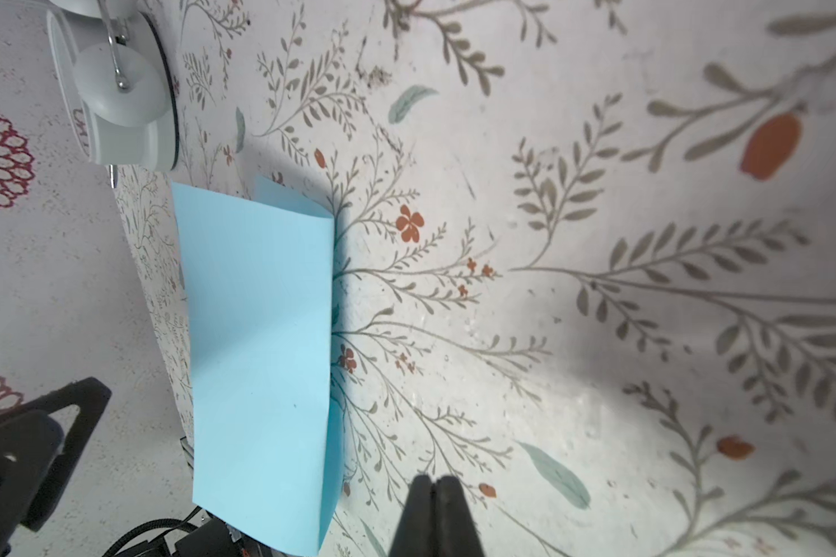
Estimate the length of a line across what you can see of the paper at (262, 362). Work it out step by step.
Real size: about 20.0 cm
Endpoints: (252, 201), (275, 548)
Size in the image = sqrt((275 - 252)^2 + (548 - 201)^2) = 348 px
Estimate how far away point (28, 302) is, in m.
0.572
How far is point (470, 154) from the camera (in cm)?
11.6
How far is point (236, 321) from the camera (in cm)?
20.3
